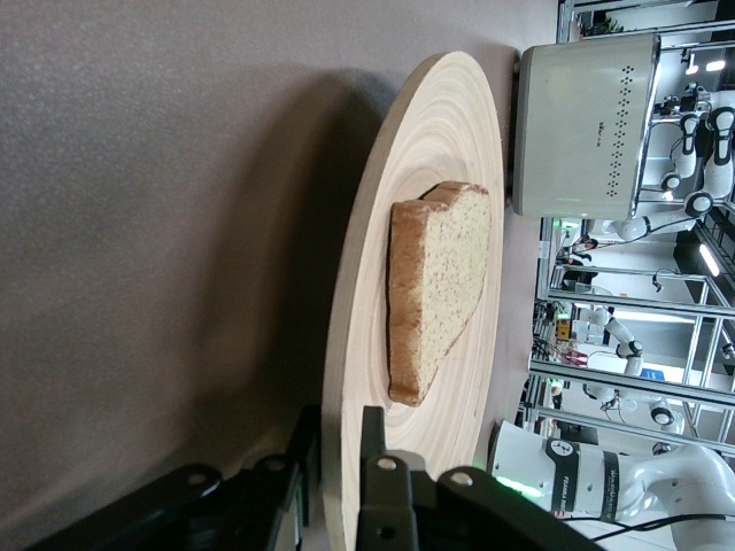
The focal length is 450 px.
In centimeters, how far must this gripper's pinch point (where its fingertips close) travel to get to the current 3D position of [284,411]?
3.6

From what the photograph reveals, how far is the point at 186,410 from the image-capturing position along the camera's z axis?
0.14 meters

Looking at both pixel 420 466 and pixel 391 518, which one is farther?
pixel 420 466

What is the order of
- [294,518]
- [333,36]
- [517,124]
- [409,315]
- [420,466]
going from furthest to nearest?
[517,124] > [409,315] > [333,36] > [420,466] > [294,518]

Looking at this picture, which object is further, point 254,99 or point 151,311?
point 254,99

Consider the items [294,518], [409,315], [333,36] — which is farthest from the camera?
[409,315]

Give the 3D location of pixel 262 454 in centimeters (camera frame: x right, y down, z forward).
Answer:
(-4.3, 6.9, 17.7)

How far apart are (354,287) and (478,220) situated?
19.5 cm

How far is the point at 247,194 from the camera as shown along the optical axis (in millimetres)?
155

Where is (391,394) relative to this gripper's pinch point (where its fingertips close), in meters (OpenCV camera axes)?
(0.022, 0.002, 0.088)

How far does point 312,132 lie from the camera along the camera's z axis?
0.19 m

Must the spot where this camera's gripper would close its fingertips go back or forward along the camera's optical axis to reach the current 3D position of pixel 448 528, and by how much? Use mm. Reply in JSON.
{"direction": "back", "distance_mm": 57}

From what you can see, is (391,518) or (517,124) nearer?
(391,518)

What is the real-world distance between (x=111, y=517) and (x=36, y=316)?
0.154ft

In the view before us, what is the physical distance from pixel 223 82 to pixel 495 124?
8.71 inches

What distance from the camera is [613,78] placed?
576mm

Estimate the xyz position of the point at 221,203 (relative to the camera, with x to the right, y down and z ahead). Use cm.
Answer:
(-4.9, -2.5, 14.4)

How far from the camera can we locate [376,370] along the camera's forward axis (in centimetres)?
23.2

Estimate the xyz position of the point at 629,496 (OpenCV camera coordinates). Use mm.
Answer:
(427, 357, 728)

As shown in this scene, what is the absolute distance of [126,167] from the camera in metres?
0.11

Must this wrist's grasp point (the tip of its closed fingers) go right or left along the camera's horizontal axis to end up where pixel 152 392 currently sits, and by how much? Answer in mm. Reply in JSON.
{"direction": "left", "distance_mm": 52}

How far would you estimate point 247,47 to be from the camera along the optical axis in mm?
147

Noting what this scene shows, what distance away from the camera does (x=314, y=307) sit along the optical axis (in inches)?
7.93

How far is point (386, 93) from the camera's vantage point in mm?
250

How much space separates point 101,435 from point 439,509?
8.8cm

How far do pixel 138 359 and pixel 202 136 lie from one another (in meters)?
0.07

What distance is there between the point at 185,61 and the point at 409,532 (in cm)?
13.3
